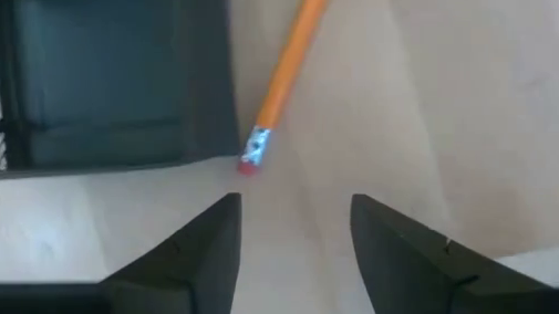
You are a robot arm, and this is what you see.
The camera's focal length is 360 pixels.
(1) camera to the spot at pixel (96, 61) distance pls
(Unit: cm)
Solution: Approx. 15.0 cm.
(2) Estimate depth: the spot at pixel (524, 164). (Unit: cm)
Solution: Approx. 12.5 cm.
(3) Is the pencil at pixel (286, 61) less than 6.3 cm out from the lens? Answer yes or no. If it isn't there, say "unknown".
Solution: No.
